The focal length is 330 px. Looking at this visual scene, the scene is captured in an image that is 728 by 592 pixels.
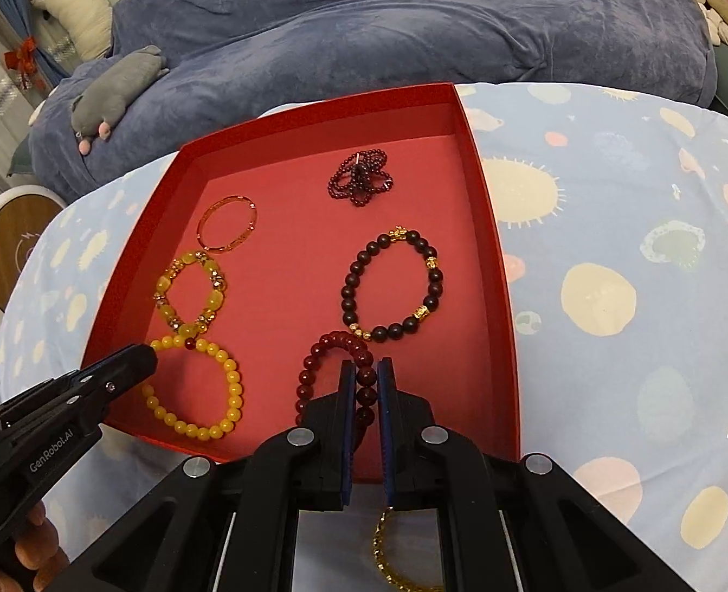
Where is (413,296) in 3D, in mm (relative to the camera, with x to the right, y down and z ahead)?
(27, 0, 179)

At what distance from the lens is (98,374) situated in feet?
0.40

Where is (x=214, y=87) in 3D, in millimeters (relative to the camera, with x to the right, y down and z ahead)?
(-371, -512, 654)

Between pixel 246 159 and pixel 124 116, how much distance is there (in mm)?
913

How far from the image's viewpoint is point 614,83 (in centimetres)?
49.8

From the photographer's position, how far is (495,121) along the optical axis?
0.24 metres

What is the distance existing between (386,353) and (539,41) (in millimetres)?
740

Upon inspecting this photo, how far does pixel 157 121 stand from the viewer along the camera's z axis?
69.6 cm

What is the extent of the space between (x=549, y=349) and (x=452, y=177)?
132mm

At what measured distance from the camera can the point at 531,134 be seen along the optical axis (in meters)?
0.22

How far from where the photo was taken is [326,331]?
0.598 feet

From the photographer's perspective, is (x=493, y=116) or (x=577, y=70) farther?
(x=577, y=70)

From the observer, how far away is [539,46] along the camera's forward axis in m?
0.49

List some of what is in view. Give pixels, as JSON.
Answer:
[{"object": "yellow bead bracelet", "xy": [203, 391]}]

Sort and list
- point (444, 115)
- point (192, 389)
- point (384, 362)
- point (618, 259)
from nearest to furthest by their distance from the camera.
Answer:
1. point (384, 362)
2. point (618, 259)
3. point (192, 389)
4. point (444, 115)

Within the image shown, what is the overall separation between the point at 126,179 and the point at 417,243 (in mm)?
447

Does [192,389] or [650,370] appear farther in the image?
[192,389]

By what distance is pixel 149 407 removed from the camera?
180 millimetres
